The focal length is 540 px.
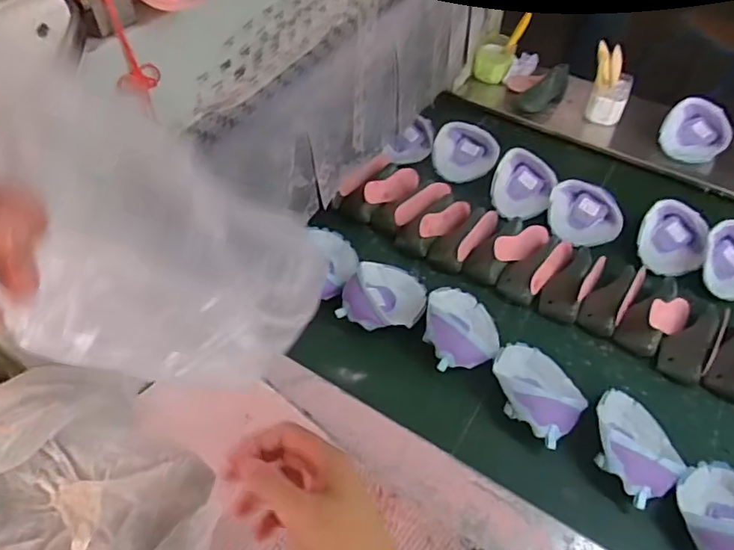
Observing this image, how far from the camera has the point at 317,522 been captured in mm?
339

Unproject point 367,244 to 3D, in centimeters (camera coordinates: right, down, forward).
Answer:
(0.2, -5.7, 102.8)

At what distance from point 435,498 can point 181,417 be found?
34.2cm

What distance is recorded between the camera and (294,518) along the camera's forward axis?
0.34 m

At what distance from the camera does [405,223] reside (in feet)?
3.27

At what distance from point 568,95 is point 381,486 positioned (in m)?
1.03

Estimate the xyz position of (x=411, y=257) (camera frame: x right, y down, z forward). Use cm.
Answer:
(8.2, -3.2, 98.1)

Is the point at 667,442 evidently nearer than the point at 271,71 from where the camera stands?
No

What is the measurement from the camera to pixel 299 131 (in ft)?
2.64

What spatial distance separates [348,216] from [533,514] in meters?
0.61

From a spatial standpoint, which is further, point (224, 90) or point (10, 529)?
point (224, 90)

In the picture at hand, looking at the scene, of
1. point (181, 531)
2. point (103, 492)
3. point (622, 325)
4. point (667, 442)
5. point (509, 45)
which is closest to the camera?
point (103, 492)

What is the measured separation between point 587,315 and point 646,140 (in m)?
0.54

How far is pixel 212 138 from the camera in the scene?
64.8 cm

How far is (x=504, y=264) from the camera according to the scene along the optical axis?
923mm

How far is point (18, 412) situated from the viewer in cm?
45.8

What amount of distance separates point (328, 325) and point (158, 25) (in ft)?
1.60

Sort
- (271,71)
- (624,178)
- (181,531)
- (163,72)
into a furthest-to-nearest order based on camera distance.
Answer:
(624,178) → (271,71) → (181,531) → (163,72)

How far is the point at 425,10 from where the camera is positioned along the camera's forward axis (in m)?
0.96

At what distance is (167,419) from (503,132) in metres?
0.94

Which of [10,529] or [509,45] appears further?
[509,45]

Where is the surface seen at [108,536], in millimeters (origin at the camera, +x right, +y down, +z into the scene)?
(-188, 191, 400)

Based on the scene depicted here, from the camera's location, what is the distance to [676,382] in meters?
0.83
